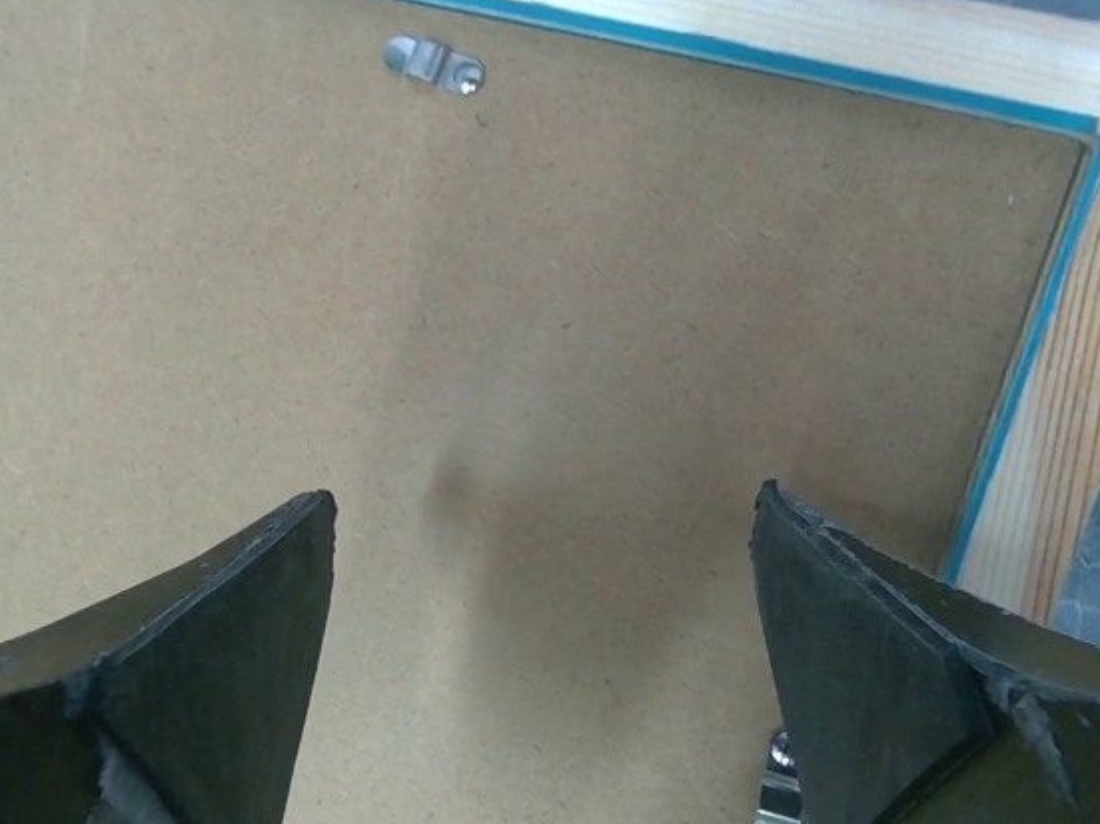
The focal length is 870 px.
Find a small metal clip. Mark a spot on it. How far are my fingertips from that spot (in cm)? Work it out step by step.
Where the fingertips would meet: at (541, 509), depth ≈ 15.0 cm
Small metal clip: at (416, 58), depth ≈ 18.1 cm
Forward = object depth − fingertip depth = 18.1 − 15.0 = 3.1 cm
Right of the fingertips ≈ -2.7 cm
Down from the fingertips ≈ -9.1 cm
Distance = √(forward² + right² + down²) = √(3.1² + (-2.7)² + (-9.1)²) = 10.0 cm
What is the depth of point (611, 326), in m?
0.171
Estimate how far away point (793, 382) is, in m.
0.162
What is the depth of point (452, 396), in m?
0.182
